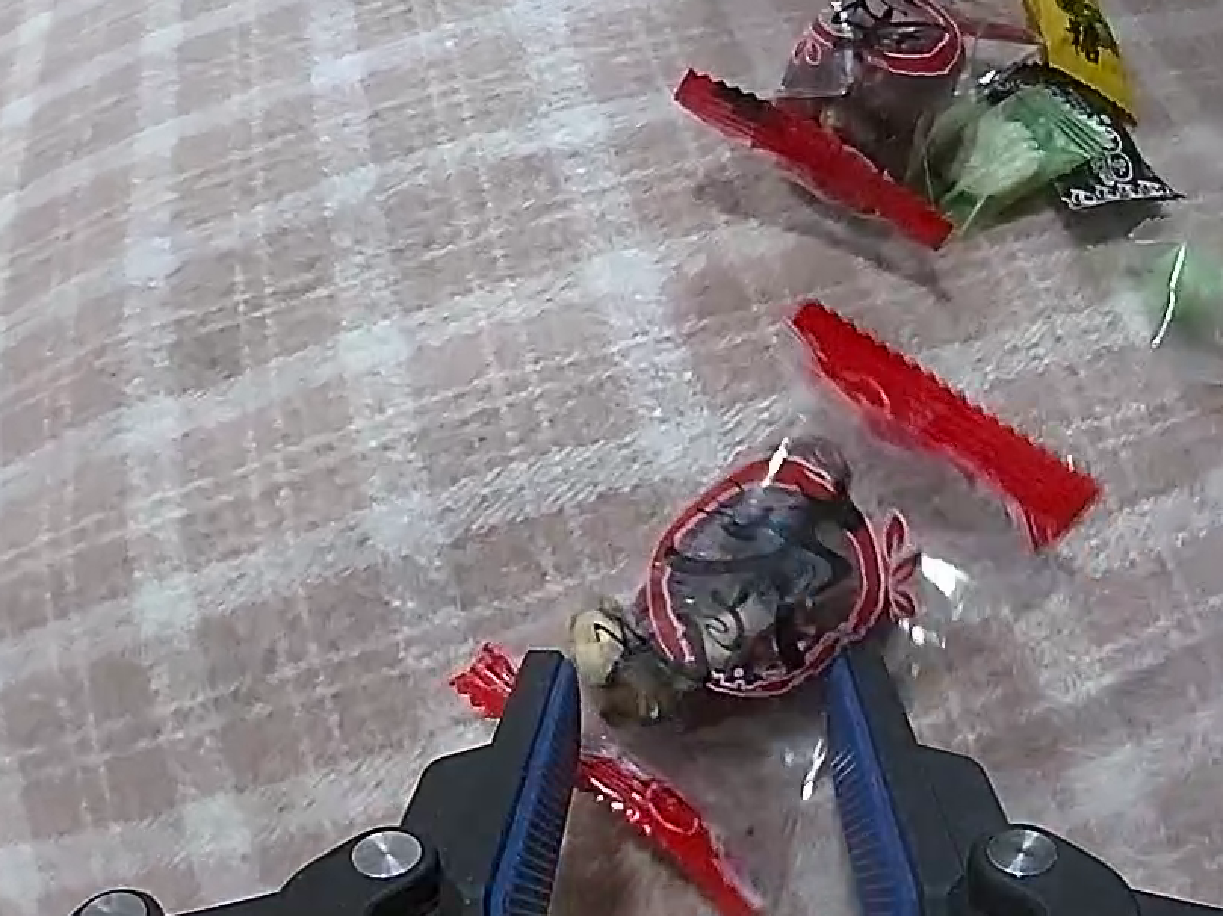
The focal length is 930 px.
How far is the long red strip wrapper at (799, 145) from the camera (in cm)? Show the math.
Actual size ≈ 5.5 cm
Endpoints: (686, 74), (946, 239)
Size in pixels = √((946 - 686)² + (239 - 74)²) = 308 px
Depth = focal length · actual size / size in pixels = 930 · 5.5 / 308 = 16.6 cm
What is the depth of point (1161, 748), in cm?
13.7
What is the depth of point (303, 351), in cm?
16.4
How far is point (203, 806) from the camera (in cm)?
13.0
